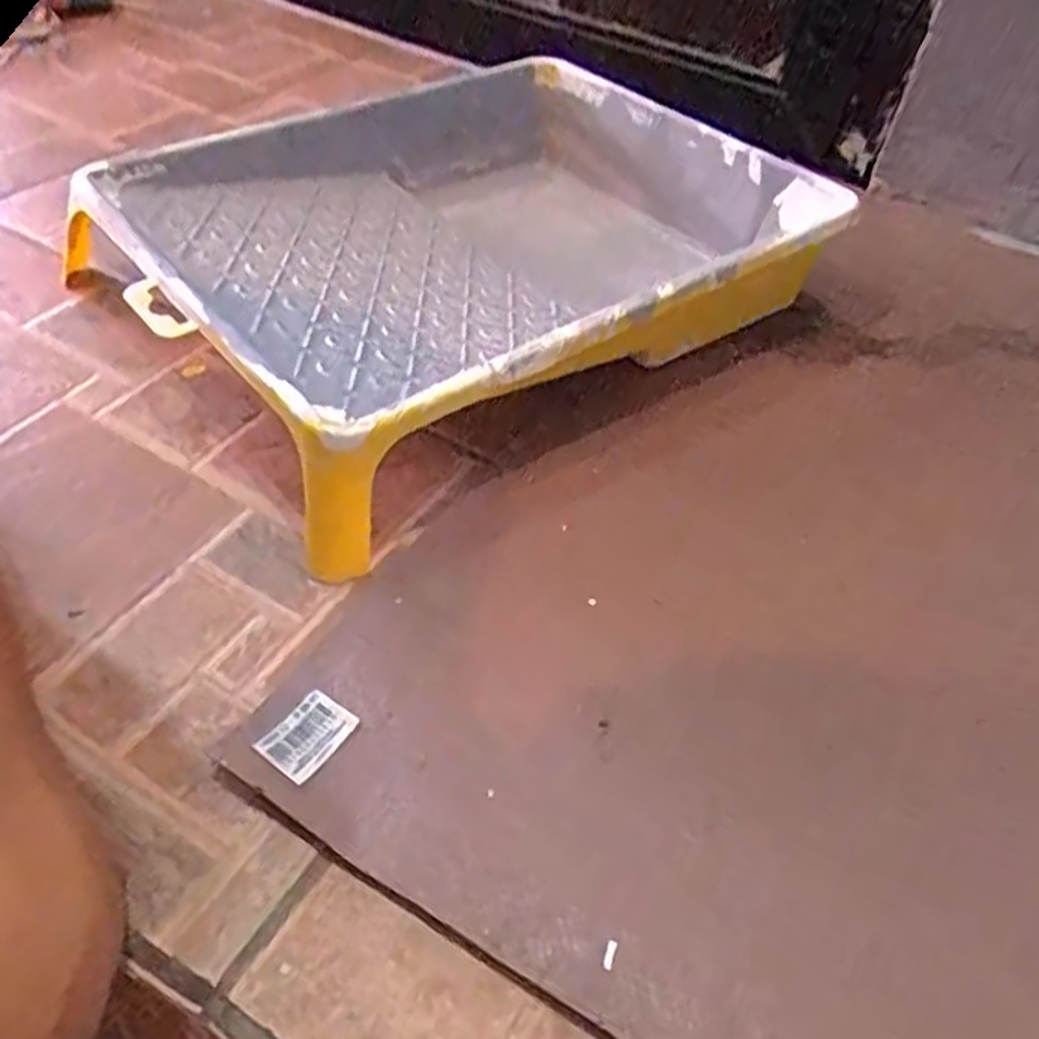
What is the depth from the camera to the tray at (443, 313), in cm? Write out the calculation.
Edge pixels: (306, 545), (856, 196)
Actual span across the view: about 34.1 cm
Span in the image = sqrt((856 - 306)^2 + (545 - 196)^2) = 651 px
Focal length: about 890 px
Distance from the camera = focal length * actual span / span in the image = 890 * 34.1 / 651 = 46.6 cm
